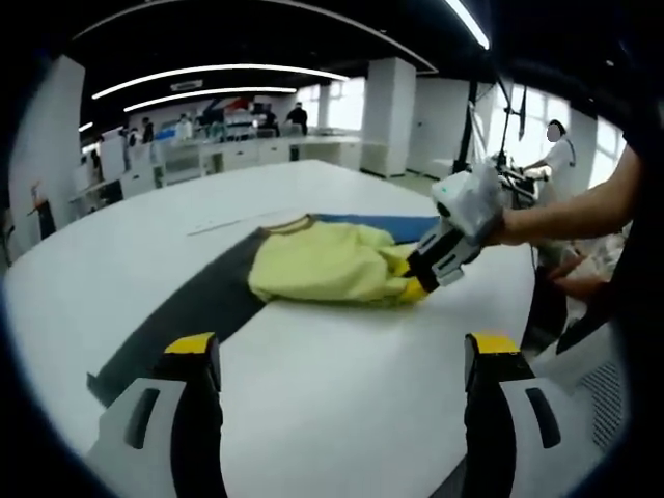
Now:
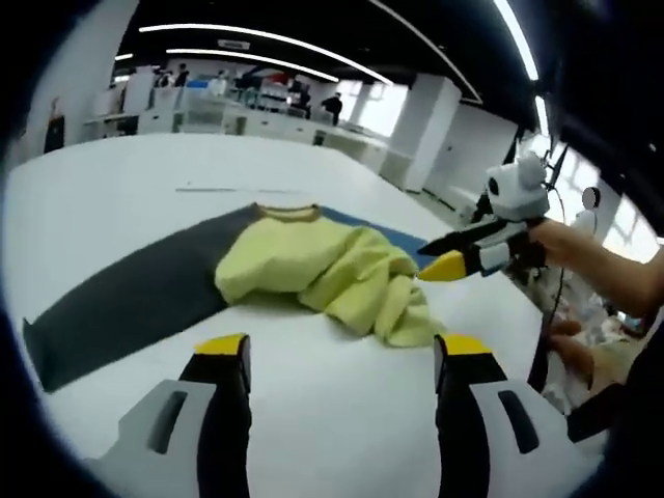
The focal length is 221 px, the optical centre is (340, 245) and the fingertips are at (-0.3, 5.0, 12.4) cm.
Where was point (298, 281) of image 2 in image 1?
[316, 277]
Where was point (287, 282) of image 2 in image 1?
[308, 278]
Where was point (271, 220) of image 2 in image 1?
[276, 236]
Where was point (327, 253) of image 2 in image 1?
[333, 250]
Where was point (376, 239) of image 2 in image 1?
[371, 230]
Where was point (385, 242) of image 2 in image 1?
[380, 231]
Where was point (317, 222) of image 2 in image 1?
[315, 227]
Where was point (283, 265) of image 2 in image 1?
[299, 267]
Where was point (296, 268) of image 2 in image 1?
[311, 267]
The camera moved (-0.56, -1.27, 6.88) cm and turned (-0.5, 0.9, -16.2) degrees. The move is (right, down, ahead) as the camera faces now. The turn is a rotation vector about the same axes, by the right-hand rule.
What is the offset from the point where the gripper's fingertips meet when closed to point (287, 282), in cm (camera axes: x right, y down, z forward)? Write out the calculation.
In image 1: (308, 278)
Lens distortion: too large to triangulate
Estimated depth: about 20.9 cm
Right of the camera: about -5.2 cm
Down from the camera: about 3.6 cm
From the fingertips = (right, down, depth) - fingertips = (-5.2, 3.6, 20.9) - (-0.3, 5.0, 12.4) = (-4.9, -1.4, 8.5) cm
Would closing now pinch that exact spot? no
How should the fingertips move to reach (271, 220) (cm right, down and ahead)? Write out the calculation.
In image 1: (276, 236)
Lens distortion: small
With the camera's turn undone = (276, 236) rotated by (0.5, -0.9, 16.2) degrees = (278, 216)
Shift in x = 278 - 271 = 7 px, too small to triangulate
Estimated depth: about 31.9 cm
Right of the camera: about -10.5 cm
Down from the camera: about -3.8 cm
From the fingertips = (right, down, depth) - fingertips = (-10.5, -3.8, 31.9) - (-0.3, 5.0, 12.4) = (-10.2, -8.8, 19.5) cm
Would closing now pinch that exact spot? no
